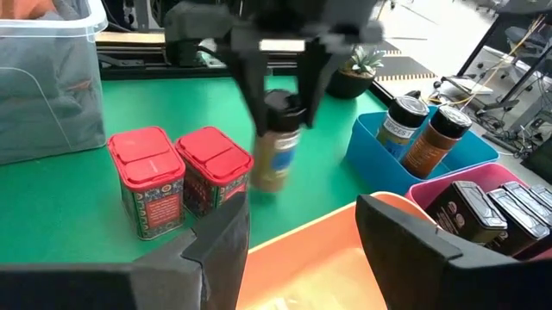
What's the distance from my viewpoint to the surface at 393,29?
165.0 inches.
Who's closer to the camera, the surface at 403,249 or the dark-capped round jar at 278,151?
The surface at 403,249.
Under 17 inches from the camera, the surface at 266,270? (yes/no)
Yes.
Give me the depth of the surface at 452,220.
11.5 inches.
